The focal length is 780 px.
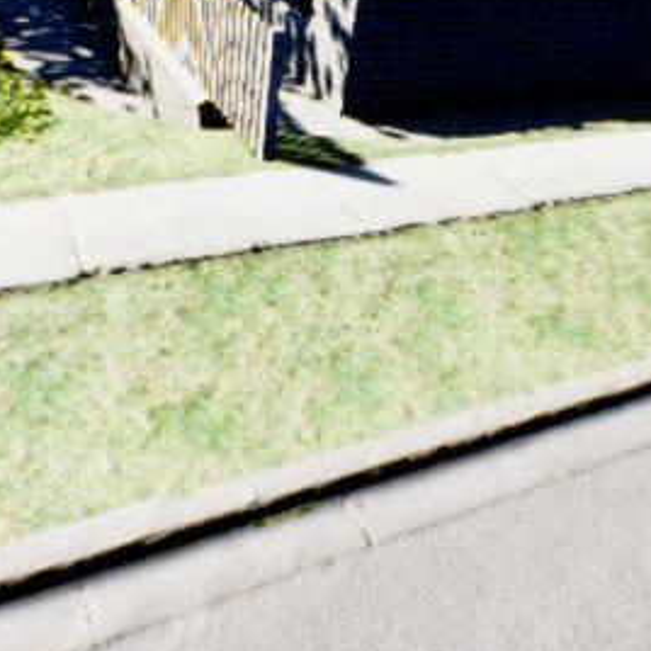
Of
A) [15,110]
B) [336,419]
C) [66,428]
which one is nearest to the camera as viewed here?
[66,428]

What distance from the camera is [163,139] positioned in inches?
293

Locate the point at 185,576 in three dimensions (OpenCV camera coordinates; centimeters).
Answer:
(-64, 112, 386)

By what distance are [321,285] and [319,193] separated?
4.52 ft

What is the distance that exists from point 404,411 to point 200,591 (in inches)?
60.2

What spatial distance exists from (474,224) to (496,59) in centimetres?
585

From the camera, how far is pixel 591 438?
4882 mm

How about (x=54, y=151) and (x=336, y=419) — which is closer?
(x=336, y=419)

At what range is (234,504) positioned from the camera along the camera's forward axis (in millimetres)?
4056

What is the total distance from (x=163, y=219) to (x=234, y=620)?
3.24 m

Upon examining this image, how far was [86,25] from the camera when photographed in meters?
12.5

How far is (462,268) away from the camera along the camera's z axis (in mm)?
5979

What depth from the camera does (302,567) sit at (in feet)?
13.0

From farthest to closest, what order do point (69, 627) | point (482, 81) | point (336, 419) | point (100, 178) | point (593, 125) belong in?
point (482, 81) > point (593, 125) > point (100, 178) > point (336, 419) > point (69, 627)

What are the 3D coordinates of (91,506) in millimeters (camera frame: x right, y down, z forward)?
(-1120, 825, 3947)

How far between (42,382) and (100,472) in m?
0.76

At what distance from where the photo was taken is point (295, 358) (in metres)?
4.94

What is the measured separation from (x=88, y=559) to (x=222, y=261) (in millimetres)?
2448

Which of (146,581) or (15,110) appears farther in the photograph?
(15,110)

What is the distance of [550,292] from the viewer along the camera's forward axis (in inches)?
231

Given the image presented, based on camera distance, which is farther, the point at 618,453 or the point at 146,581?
the point at 618,453

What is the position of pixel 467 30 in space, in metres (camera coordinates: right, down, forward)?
(2.07, -4.32, 10.70)

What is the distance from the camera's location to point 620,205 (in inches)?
282
